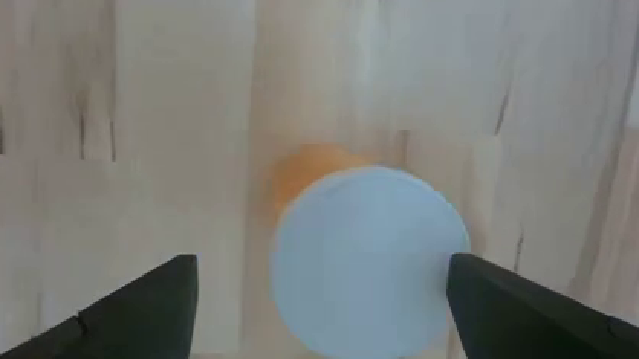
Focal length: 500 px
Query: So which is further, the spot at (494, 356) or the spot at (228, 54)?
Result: The spot at (228, 54).
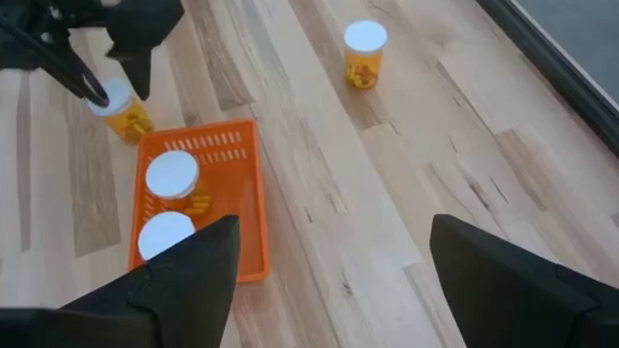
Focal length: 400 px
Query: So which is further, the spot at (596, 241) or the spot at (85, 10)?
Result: The spot at (596, 241).
